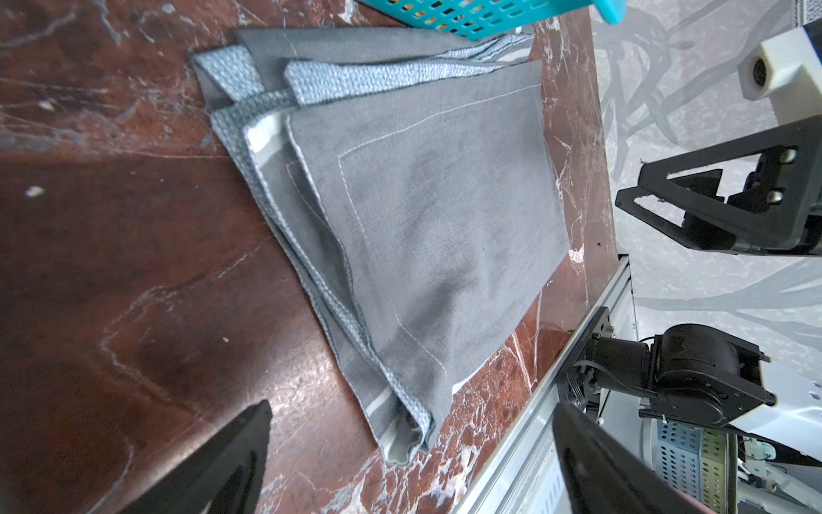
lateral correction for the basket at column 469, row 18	Right.
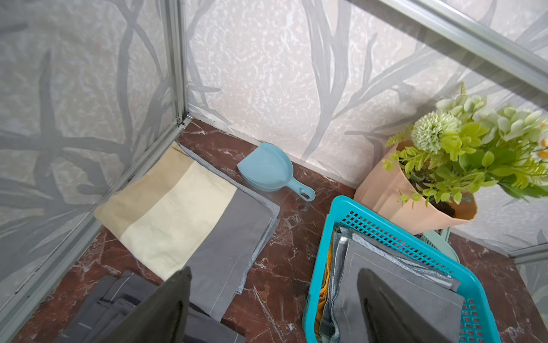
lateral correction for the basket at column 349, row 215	Right.
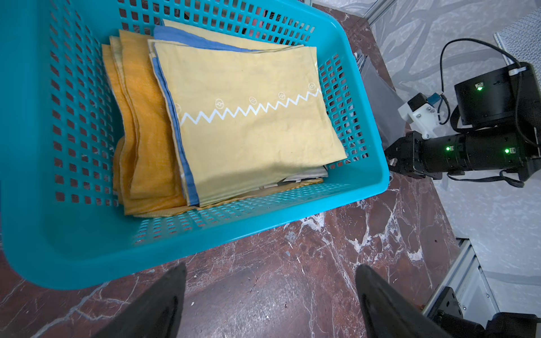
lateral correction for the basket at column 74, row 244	Left.
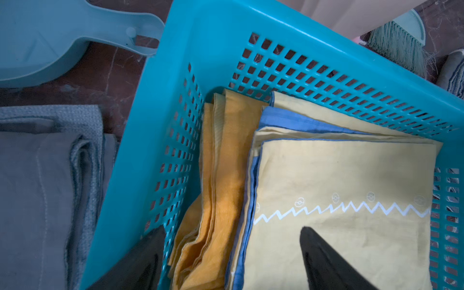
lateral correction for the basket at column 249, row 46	Right.
